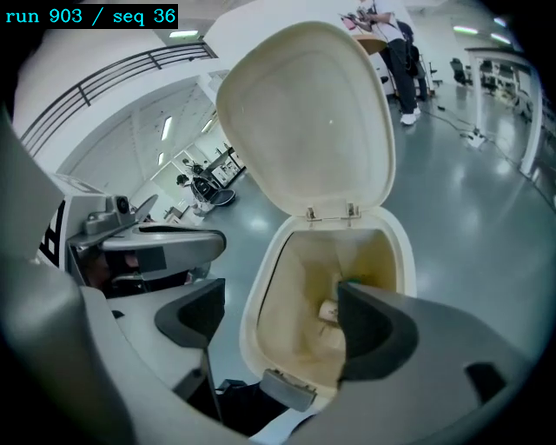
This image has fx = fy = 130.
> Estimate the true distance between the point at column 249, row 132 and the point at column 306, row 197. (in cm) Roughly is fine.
~14 centimeters.
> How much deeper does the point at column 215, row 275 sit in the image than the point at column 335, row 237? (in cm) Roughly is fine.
~79 centimeters.
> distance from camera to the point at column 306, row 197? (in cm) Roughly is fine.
~22 centimeters.
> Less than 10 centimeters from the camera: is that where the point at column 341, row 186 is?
No.
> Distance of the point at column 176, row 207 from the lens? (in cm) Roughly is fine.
~634 centimeters.
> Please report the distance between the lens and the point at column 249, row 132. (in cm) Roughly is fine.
~16 centimeters.
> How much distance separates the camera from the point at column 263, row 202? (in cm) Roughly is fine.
~130 centimeters.
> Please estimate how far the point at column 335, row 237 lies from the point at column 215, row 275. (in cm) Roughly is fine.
~110 centimeters.
